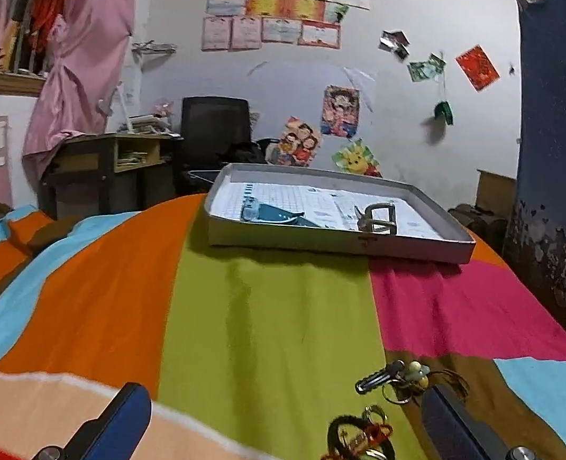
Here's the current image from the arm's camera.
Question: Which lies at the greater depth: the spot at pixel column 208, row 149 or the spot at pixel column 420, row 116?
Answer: Between the spot at pixel column 420, row 116 and the spot at pixel column 208, row 149, the one that lies farther from the camera is the spot at pixel column 420, row 116.

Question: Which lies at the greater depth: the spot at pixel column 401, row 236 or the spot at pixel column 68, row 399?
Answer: Between the spot at pixel column 68, row 399 and the spot at pixel column 401, row 236, the one that lies farther from the camera is the spot at pixel column 401, row 236.

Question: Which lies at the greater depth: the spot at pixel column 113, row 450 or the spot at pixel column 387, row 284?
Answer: Between the spot at pixel column 387, row 284 and the spot at pixel column 113, row 450, the one that lies farther from the camera is the spot at pixel column 387, row 284.

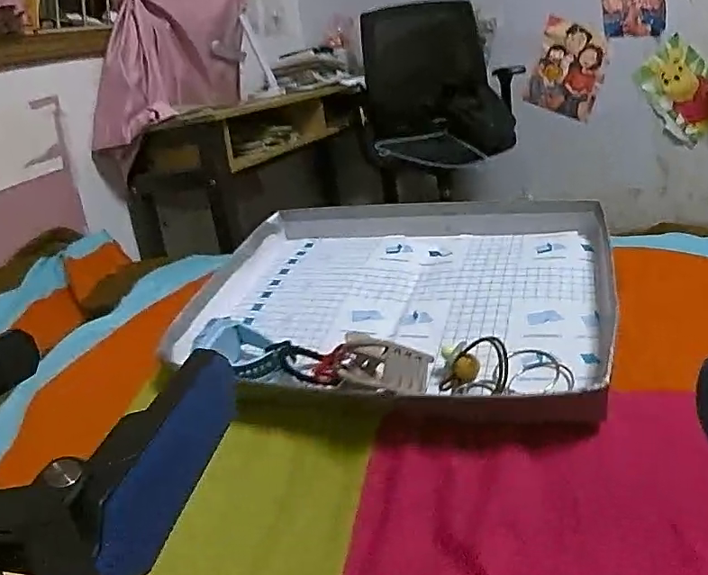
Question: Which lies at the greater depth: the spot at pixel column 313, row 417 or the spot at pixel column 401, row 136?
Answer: Between the spot at pixel column 401, row 136 and the spot at pixel column 313, row 417, the one that lies farther from the camera is the spot at pixel column 401, row 136.

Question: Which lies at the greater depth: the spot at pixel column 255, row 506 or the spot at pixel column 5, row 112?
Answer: Between the spot at pixel column 5, row 112 and the spot at pixel column 255, row 506, the one that lies farther from the camera is the spot at pixel column 5, row 112.

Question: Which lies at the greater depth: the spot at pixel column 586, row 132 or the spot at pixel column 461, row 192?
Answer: Between the spot at pixel column 461, row 192 and the spot at pixel column 586, row 132, the one that lies farther from the camera is the spot at pixel column 461, row 192.

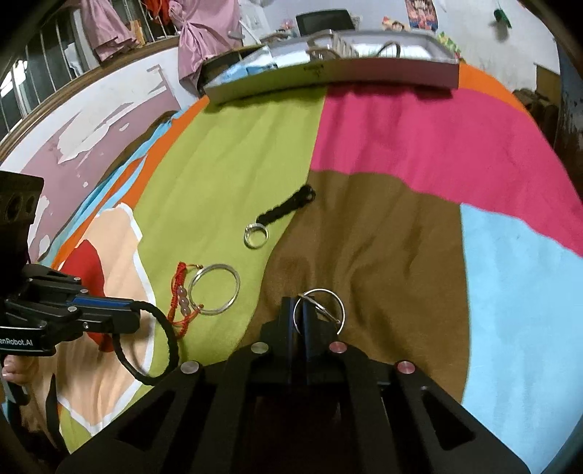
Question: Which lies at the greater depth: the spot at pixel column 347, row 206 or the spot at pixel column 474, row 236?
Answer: Between the spot at pixel column 474, row 236 and the spot at pixel column 347, row 206, the one that lies farther from the camera is the spot at pixel column 347, row 206.

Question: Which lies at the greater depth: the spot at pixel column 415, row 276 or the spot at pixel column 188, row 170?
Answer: Between the spot at pixel column 188, row 170 and the spot at pixel column 415, row 276, the one that lies farther from the camera is the spot at pixel column 188, row 170.

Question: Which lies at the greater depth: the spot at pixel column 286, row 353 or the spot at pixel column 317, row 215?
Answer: Between the spot at pixel column 317, row 215 and the spot at pixel column 286, row 353, the one that lies farther from the camera is the spot at pixel column 317, row 215.

